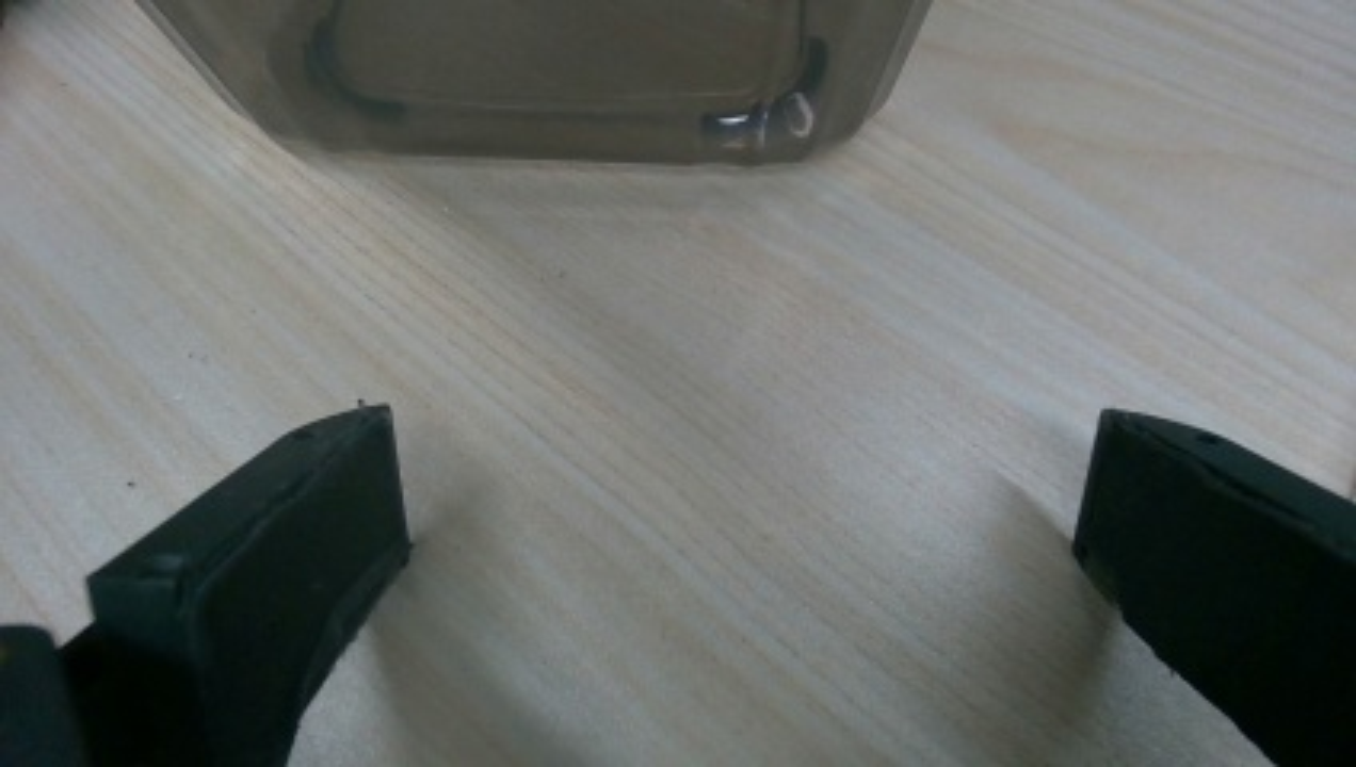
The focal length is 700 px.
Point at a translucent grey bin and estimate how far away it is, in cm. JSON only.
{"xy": [647, 81], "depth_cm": 14.0}
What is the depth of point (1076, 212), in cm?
12.5
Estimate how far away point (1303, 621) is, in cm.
5.9
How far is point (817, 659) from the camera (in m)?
0.092
